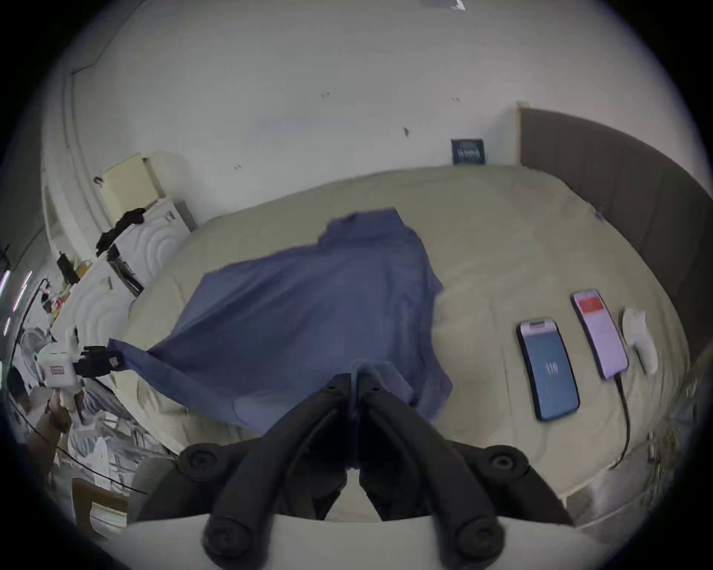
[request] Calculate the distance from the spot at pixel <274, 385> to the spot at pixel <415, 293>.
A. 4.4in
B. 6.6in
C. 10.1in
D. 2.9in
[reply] C
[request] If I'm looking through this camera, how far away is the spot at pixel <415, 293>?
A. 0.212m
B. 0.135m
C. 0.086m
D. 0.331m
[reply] D
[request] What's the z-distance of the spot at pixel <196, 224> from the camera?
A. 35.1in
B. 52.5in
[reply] B
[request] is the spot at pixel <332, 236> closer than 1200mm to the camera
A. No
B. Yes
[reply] B
